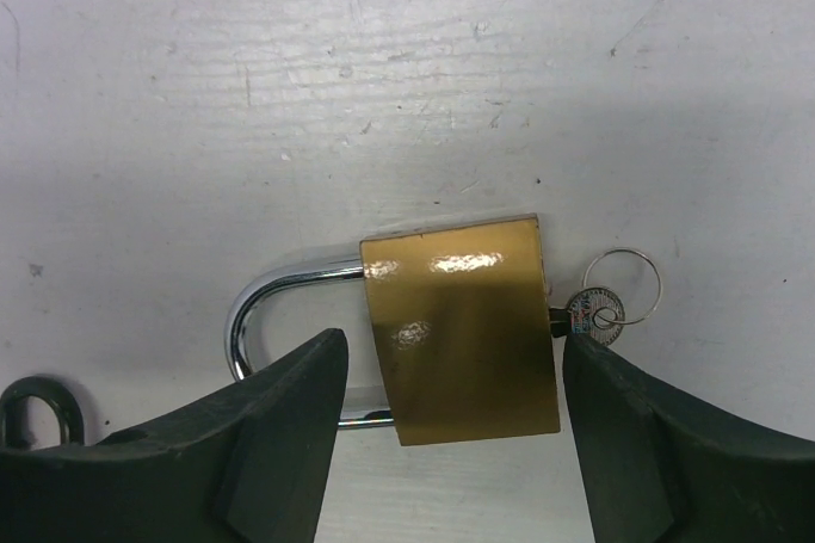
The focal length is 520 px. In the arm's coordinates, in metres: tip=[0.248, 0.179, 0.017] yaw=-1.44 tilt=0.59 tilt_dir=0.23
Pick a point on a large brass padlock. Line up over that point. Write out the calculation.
Large brass padlock: at (455, 278)
Going straight down, the gripper lands at: (453, 342)
Offset right in the picture ≈ 0.000 m
Offset up in the picture ≈ 0.019 m
Picture right, in the arm's axes = (cos(yaw), sin(yaw)) = (cos(-1.44), sin(-1.44)) = (0.130, -0.991)
Picture up, in the arm's axes = (-sin(yaw), cos(yaw)) = (0.991, 0.130)
Move = offset right * picture right + offset up * picture up = 0.000 * (0.130, -0.991) + 0.019 * (0.991, 0.130) = (0.019, 0.002) m
Goal = tip + move = (0.248, 0.179) + (0.019, 0.002) = (0.267, 0.181) m
Length of the move = sqrt(0.019^2 + 0.002^2) = 0.019 m
Already lined up (within 0.02 m)? 0.019 < 0.02, so yes
